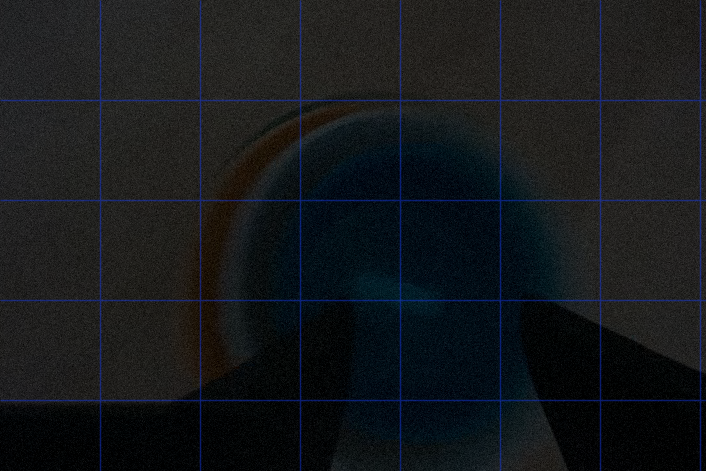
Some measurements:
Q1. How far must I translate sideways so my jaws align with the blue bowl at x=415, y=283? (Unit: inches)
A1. 0.2 to the left

